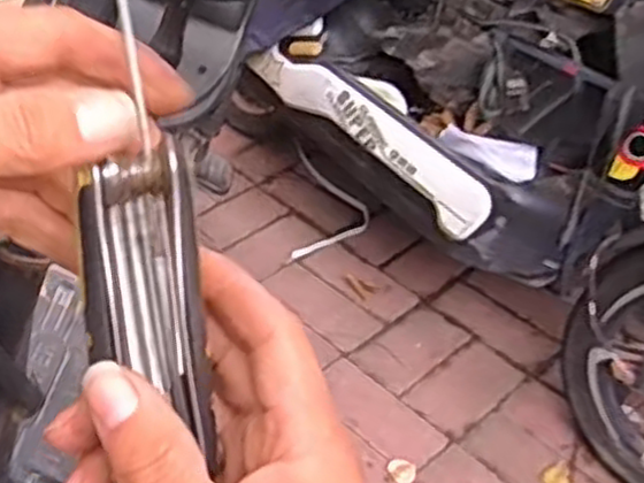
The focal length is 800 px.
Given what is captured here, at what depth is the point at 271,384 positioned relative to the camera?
0.817ft

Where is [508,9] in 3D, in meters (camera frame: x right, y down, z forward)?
(0.252, -0.332, 1.248)

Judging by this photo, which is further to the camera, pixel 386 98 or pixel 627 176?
pixel 386 98

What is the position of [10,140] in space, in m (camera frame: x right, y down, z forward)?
(-0.086, -0.028, 0.209)

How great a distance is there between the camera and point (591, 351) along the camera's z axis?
3.951 feet

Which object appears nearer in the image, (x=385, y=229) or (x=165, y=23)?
(x=165, y=23)

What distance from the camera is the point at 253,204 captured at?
1.508m

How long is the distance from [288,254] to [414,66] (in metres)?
0.385

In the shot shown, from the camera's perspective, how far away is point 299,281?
137.4 centimetres

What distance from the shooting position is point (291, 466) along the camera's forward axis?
235 millimetres

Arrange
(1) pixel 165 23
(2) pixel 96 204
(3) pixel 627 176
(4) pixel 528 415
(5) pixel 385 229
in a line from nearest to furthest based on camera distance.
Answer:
(2) pixel 96 204 < (1) pixel 165 23 < (3) pixel 627 176 < (4) pixel 528 415 < (5) pixel 385 229

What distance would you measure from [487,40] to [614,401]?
52.8 centimetres

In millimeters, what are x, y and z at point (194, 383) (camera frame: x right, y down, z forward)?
(-41, 46, 254)

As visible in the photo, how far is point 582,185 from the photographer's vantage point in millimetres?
1159

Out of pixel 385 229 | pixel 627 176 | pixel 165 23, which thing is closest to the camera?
pixel 165 23

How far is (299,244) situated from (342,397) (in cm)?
33.9

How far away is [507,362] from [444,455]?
0.227 m

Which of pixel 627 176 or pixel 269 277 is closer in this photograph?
pixel 627 176

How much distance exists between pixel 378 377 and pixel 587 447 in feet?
0.937

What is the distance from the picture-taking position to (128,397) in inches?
9.22

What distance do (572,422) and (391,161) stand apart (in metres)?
0.446

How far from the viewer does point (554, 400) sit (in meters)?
1.275

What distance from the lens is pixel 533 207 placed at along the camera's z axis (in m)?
1.152
